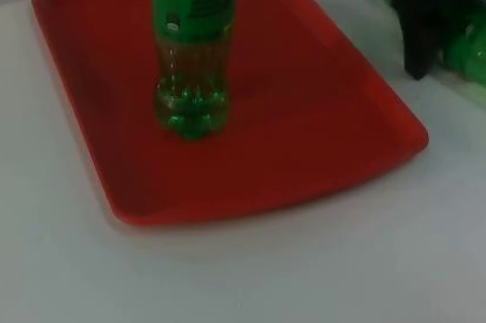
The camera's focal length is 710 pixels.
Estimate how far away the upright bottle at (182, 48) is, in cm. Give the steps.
Real span ≈ 5.4 cm
Endpoints: (157, 48), (229, 48)
Span in the image = 229 − 157 = 72 px
Depth = focal length × real span ÷ span in the image = 710 × 5.4 ÷ 72 = 53.3 cm
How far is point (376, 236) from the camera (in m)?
0.51
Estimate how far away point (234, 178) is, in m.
0.55
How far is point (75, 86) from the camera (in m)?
0.63
